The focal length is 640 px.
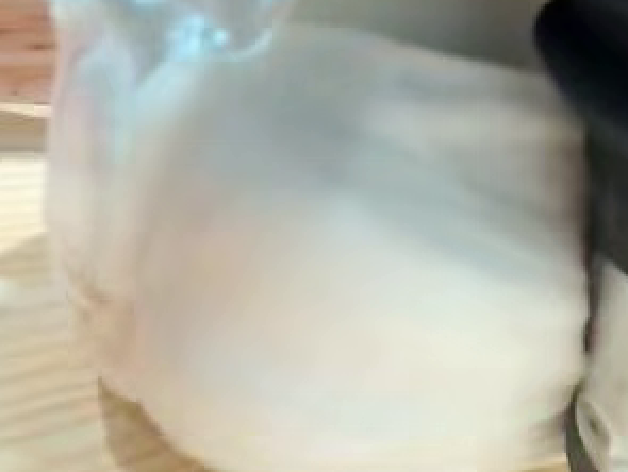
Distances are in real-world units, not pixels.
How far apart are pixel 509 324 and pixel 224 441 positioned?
0.044 meters

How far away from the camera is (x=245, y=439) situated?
0.090 m

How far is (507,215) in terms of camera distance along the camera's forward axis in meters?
0.072

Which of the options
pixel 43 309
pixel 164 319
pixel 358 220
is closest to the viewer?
pixel 358 220

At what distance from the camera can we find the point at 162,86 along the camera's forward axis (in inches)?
3.07

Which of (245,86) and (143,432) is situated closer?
(245,86)

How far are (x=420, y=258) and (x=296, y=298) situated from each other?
1.5cm

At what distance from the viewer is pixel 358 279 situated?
70 mm

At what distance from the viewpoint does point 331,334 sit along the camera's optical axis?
78 mm

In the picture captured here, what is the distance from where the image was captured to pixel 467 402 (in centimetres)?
7.9

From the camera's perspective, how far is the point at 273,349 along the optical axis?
0.270ft

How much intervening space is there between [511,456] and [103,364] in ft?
0.204

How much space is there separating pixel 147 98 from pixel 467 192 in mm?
39

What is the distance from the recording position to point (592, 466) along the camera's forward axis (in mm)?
85

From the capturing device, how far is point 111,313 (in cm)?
9.8

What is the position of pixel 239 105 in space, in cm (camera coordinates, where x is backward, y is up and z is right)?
(-7.4, 1.5, -0.8)

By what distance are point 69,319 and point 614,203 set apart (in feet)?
0.311

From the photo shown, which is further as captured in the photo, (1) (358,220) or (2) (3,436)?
(2) (3,436)

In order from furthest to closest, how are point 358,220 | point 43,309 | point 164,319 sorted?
point 43,309 → point 164,319 → point 358,220

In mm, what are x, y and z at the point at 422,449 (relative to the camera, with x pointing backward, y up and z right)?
(-85, -28, 14)

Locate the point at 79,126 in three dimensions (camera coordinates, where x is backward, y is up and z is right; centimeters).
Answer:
(-8.9, 1.4, -2.9)
